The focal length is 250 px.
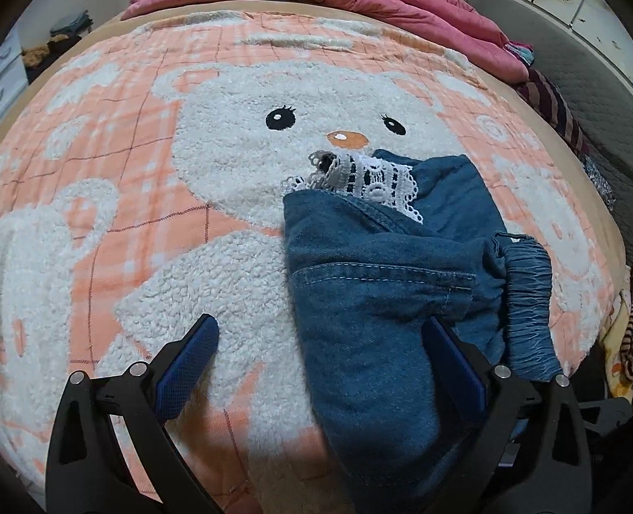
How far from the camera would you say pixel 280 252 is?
0.136 m

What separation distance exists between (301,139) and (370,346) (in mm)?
157

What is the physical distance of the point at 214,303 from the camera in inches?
4.57

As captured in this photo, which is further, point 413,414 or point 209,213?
point 209,213

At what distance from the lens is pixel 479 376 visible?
0.064 m

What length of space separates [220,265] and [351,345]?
7.7 cm

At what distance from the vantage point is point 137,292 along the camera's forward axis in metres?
0.108

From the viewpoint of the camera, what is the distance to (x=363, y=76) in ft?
0.844

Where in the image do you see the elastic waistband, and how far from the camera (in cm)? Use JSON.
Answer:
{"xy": [527, 298], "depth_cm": 9.7}

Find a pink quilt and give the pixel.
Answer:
(421, 17)

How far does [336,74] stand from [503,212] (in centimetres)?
24.4

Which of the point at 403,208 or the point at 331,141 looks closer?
the point at 403,208

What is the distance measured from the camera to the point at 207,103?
179 mm

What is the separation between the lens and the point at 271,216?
145 millimetres

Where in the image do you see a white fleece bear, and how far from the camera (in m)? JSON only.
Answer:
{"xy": [277, 123], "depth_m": 0.184}

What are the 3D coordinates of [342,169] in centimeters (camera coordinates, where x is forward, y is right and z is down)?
(11.9, 1.3, -4.3)

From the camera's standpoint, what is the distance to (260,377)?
10.8cm

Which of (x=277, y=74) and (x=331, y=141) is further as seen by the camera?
(x=277, y=74)

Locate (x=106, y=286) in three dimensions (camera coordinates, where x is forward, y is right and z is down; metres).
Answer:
(0.104, -0.117, 0.018)

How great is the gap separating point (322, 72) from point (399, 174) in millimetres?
204

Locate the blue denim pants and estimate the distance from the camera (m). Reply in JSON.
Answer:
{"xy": [383, 283], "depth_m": 0.098}
